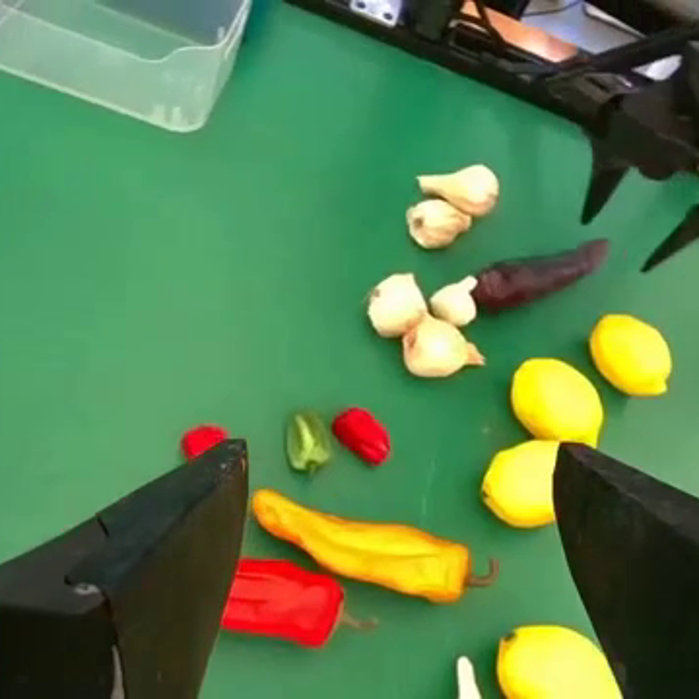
To be level with the red pepper seen at <358, 430>, the gripper must still advance 249 mm.
The side of the gripper that the white garlic bulb seen at <435, 220> is on is the right.
Seen from the wrist camera, the red pepper seen at <358, 430> is offset from the fingertips by 6 mm to the left.
The gripper's remaining advance to be level with the white garlic bulb seen at <435, 220> is 407 mm.
